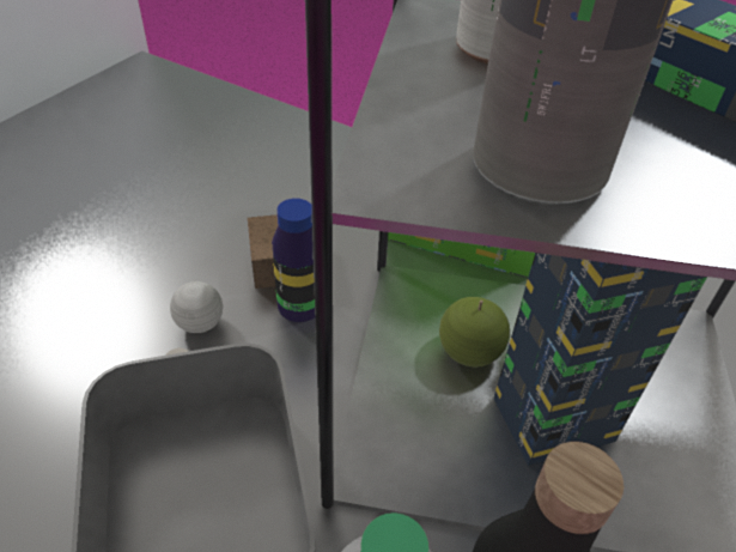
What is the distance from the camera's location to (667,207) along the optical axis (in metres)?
0.303

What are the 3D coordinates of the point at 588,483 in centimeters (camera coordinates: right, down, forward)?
(8.4, 7.9, 25.1)

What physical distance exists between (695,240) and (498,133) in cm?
9.8

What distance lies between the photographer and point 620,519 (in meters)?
0.477

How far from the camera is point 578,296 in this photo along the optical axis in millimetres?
390

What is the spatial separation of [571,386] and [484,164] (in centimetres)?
19.9

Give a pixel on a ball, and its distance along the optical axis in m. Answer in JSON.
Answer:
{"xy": [196, 307], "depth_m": 0.566}

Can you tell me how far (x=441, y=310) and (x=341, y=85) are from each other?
1.767 meters

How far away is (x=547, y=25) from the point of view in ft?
0.805

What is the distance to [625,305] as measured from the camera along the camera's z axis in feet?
1.274

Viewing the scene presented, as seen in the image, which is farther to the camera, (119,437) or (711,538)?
(119,437)

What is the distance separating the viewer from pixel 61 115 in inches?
33.33

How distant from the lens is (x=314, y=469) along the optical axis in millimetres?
504

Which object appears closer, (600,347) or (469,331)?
(600,347)

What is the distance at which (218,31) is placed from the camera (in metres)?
2.500

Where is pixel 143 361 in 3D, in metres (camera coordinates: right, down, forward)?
(-0.166, 0.063, 0.485)

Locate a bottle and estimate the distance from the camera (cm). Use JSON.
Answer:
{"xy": [294, 260], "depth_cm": 55.5}

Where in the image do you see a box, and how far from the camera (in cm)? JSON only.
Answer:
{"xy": [587, 349], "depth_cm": 41.0}

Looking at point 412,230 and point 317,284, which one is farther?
point 317,284

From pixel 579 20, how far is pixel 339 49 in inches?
91.36
